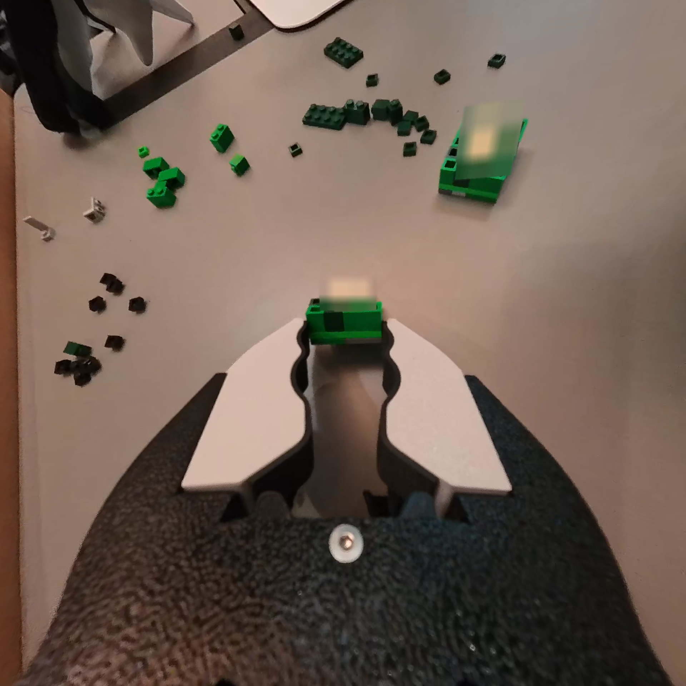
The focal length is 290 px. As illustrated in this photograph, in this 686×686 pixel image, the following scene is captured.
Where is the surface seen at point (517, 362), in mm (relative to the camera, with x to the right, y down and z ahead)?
(79, 9, 130)

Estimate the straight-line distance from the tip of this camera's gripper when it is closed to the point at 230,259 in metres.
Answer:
0.095

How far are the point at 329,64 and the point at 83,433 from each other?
31.1cm

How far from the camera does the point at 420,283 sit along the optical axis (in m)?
0.152

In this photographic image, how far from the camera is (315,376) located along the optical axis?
149mm

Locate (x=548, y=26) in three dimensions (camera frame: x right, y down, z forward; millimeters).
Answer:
(134, -206, 187)

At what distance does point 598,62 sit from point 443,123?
0.093 metres

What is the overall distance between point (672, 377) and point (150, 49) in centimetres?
45.9

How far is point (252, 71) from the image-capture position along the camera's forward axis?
24.5cm

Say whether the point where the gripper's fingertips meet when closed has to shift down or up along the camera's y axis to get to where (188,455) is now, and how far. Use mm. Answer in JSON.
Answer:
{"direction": "down", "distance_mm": 35}

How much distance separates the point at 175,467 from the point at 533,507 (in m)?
0.077

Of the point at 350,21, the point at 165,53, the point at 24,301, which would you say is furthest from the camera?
the point at 165,53

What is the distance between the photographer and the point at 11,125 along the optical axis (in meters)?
0.310

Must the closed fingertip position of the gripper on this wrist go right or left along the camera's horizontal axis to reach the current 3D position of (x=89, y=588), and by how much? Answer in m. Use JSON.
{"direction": "left", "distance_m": 0.042}

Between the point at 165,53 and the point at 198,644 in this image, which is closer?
the point at 198,644

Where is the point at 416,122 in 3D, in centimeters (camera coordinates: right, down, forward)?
(4.7, -14.1, 18.3)

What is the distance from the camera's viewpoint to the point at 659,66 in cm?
16.0

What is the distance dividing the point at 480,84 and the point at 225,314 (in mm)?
219

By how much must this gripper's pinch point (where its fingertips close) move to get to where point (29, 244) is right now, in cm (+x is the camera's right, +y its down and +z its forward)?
(-26.0, -7.2, 9.4)

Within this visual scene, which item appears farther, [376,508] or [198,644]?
[376,508]

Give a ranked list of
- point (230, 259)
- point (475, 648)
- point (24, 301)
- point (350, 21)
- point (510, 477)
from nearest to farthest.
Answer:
1. point (475, 648)
2. point (510, 477)
3. point (230, 259)
4. point (24, 301)
5. point (350, 21)

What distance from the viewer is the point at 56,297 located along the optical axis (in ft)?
0.691

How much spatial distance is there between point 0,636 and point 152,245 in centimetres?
22.0

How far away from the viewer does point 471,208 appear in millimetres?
159

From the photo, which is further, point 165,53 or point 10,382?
point 165,53

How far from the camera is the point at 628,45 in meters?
0.169

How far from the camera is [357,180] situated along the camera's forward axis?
183 millimetres
